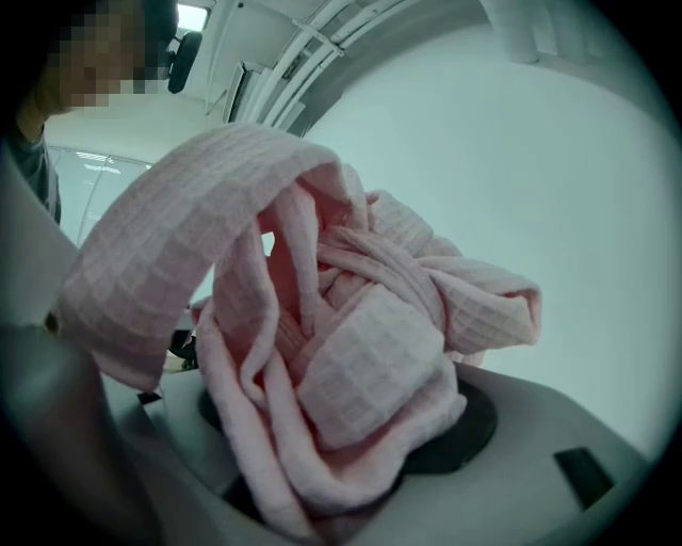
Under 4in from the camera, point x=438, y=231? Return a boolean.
False
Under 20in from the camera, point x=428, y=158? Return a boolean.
True
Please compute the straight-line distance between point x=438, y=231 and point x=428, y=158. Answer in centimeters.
Around 17.0cm.
